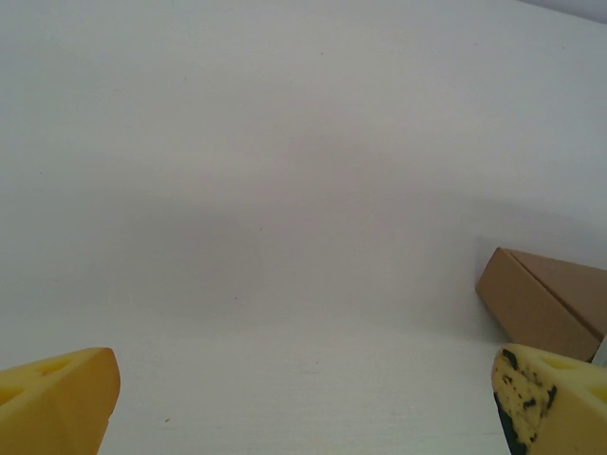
Q: Looking at this photo, what's the depth of the paper box at x=542, y=299? Tell me briefly.
A: Roughly 0.220 m from the viewpoint.
Q: Looking at this photo, what's the depth of the point at x=467, y=307? Tell me briefly.
A: Roughly 0.281 m from the viewpoint.
Q: Looking at this photo, what's the depth of the point at x=204, y=230? Tell me briefly.
A: Roughly 0.258 m from the viewpoint.
